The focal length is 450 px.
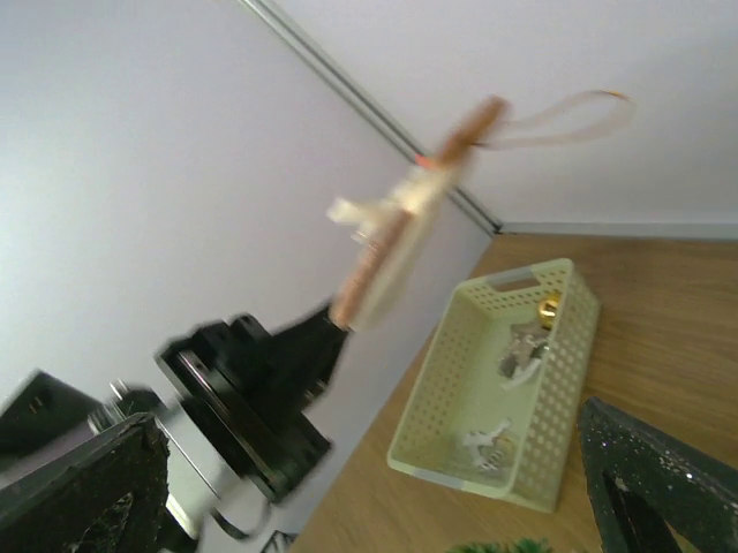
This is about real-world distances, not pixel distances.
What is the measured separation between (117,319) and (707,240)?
0.809 m

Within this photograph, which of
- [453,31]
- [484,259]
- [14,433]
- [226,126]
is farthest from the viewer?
[484,259]

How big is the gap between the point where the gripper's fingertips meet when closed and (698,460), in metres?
0.057

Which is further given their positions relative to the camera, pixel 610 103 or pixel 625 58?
pixel 610 103

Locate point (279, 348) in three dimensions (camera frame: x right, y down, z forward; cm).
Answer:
(-4.6, 3.6, 22.9)

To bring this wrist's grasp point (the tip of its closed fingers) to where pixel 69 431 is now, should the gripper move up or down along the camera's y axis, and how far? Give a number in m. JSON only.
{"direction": "down", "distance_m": 0.046}

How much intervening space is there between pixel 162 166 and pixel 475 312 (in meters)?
0.535

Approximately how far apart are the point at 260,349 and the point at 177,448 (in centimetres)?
7.1

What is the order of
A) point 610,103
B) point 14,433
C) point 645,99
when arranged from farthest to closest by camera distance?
point 610,103, point 645,99, point 14,433

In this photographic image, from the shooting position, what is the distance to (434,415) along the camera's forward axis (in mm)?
641

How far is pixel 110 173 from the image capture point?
66.1 cm

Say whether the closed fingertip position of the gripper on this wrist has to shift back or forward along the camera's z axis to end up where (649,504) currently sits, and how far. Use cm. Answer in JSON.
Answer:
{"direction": "back", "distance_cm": 2.2}

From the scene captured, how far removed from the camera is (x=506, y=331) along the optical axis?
0.683 meters

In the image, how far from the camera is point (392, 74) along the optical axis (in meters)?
0.675

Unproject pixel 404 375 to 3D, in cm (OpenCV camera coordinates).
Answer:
(6.1, 17.8, 83.1)

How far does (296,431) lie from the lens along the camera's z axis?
23.0 centimetres

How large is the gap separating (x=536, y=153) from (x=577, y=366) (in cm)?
30.1

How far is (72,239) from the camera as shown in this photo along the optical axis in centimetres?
65.3

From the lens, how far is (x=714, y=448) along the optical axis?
393 mm

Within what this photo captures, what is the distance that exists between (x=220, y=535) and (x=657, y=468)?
91.6 cm

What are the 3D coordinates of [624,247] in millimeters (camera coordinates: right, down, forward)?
(345, -42, 609)

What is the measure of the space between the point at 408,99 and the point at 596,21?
0.348 meters

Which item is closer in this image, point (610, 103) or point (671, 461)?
point (671, 461)

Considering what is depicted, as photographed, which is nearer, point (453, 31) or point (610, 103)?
point (610, 103)

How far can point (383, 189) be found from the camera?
2.735 ft

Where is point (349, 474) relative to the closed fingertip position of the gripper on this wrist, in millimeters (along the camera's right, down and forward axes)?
(-37, 307, 684)

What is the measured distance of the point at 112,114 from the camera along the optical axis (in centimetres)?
65.4
